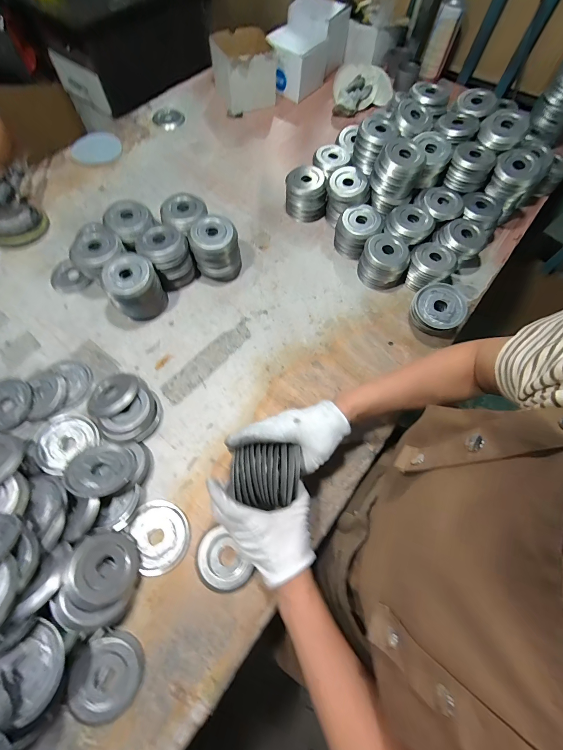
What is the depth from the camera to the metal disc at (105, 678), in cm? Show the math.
Edge pixels: (105, 632), (105, 724)
Physical size across the line of sight: about 10.6 cm
Size in pixels = 724 - 632 = 92 px
Focal length: about 310 px
Distance = focal length * physical size / size in pixels = 310 * 10.6 / 92 = 35.7 cm
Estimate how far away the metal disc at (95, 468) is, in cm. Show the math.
Edge pixels: (64, 471), (136, 471)
Physical size across the line of sight: about 9.9 cm
Size in pixels = 136 - 64 = 72 px
Distance = focal length * physical size / size in pixels = 310 * 9.9 / 72 = 42.6 cm
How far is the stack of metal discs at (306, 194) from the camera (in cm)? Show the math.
Edge pixels: (305, 165), (305, 223)
Physical size across the line of sight: about 12.6 cm
Size in pixels = 223 - 165 = 58 px
Distance = focal length * physical size / size in pixels = 310 * 12.6 / 58 = 67.3 cm
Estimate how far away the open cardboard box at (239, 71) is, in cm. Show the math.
Edge pixels: (240, 27), (240, 116)
Physical size across the line of sight: about 24.3 cm
Size in pixels = 116 - 27 = 89 px
Distance = focal length * physical size / size in pixels = 310 * 24.3 / 89 = 84.6 cm
